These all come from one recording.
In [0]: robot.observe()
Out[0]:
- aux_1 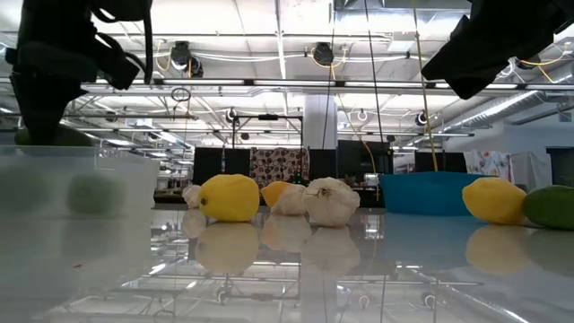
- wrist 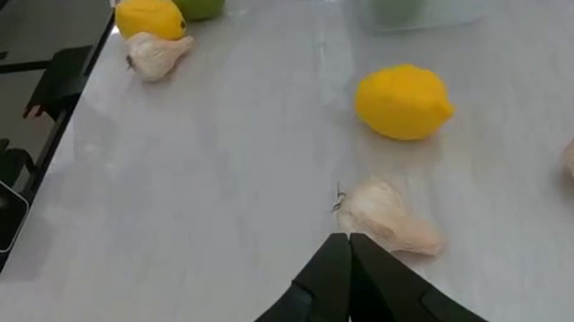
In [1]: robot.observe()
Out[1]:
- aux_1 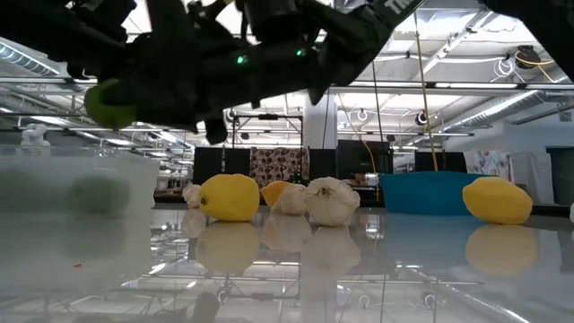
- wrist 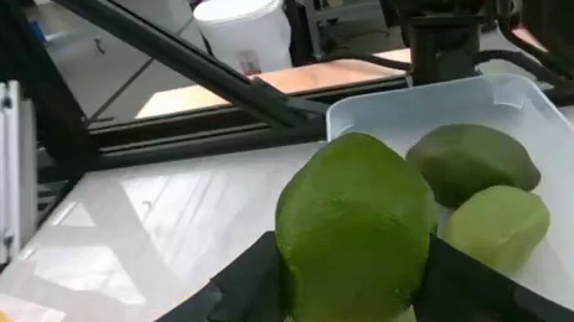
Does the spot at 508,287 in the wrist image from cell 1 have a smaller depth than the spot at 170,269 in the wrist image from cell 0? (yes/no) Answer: yes
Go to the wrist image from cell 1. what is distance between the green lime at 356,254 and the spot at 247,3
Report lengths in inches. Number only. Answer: 82.9
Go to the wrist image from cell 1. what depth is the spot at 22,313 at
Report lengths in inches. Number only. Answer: 10.5
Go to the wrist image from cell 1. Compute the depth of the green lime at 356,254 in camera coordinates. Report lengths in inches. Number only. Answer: 3.4
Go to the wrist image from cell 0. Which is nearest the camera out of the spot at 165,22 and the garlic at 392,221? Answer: garlic at 392,221
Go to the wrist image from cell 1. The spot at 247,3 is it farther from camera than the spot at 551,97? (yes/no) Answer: yes
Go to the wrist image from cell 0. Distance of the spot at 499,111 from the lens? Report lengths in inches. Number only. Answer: 11.8
